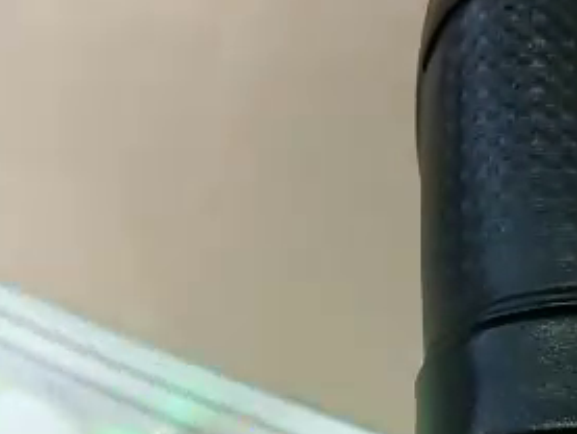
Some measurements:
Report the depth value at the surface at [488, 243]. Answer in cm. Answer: Approximately 13.4 centimetres
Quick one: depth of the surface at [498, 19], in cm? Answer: Approximately 14.1 centimetres
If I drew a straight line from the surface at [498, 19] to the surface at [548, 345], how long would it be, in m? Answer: Approximately 0.064 metres
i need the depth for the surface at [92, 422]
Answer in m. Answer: Approximately 0.601 metres
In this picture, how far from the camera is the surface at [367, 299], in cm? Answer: Approximately 28.8 centimetres
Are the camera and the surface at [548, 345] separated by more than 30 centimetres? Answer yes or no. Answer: No
